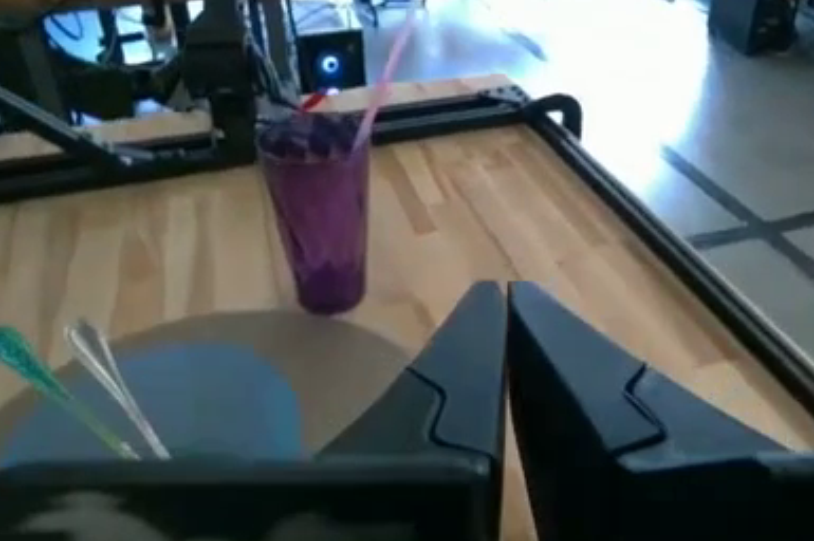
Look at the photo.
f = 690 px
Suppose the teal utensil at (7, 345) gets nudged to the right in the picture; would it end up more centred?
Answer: Yes.
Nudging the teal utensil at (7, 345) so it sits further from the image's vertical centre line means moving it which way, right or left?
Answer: Left.
